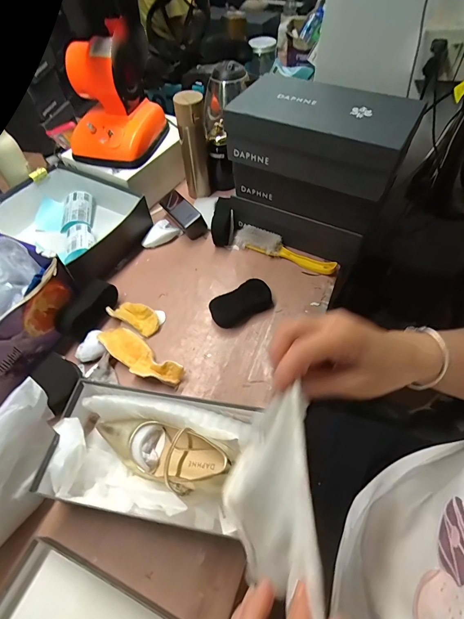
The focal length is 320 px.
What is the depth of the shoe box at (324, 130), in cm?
57.5
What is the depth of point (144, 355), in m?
0.572
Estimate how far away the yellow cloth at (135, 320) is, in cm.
64.0
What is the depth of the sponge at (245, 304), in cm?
64.7
